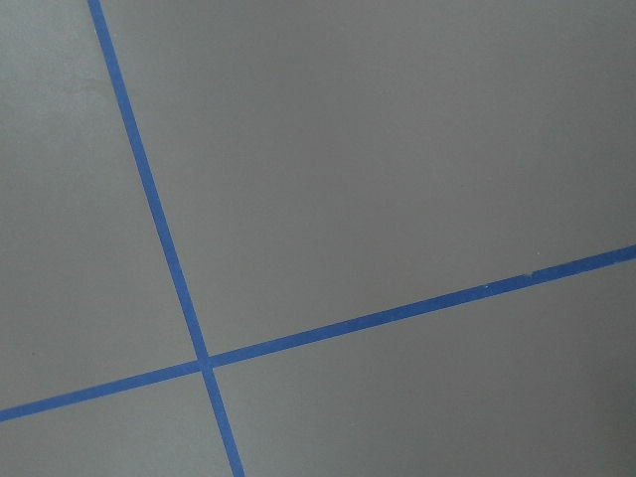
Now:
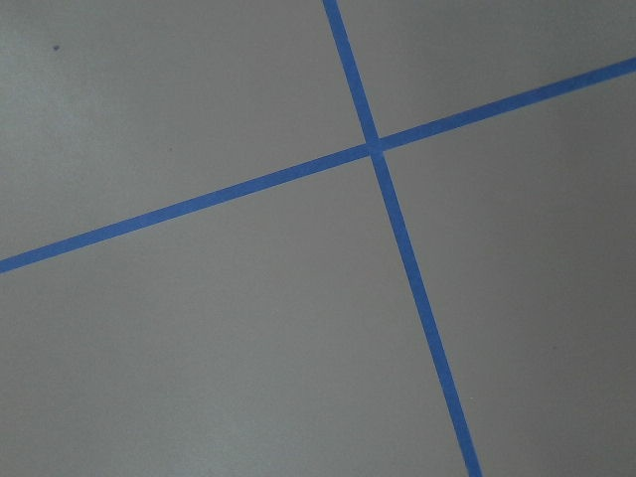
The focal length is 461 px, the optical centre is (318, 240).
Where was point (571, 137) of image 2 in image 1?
[380, 366]
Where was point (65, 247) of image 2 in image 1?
out of view
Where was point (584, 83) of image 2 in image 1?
[392, 318]
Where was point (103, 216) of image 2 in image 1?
out of view
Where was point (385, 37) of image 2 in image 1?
[212, 266]
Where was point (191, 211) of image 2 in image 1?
[50, 408]
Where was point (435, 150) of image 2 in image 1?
[258, 370]
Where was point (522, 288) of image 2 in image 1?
out of view
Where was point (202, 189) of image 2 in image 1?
[59, 390]
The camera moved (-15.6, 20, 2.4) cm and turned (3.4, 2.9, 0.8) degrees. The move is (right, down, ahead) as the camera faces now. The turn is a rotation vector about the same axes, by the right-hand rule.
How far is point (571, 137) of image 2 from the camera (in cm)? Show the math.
Same point in image 1: (380, 366)
Lens distortion: small
Corrected for the turn = (380, 366) rotated by (-3.4, -2.9, -0.8) degrees = (359, 394)
Parallax in y = 394 - 137 = 257 px
Pixels from centre = 394 - 240 = 154 px
Depth = (focal length · move down - pixels from centre · move ahead) / parallax = (461 · 20 - 154 · 2.4) / 257 = (9220 - 369.6) / 257 = 8850.4 / 257 = 34.4 cm
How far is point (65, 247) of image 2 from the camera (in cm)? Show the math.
Same point in image 1: out of view, so can't triangulate
Depth ≈ 37.3 cm
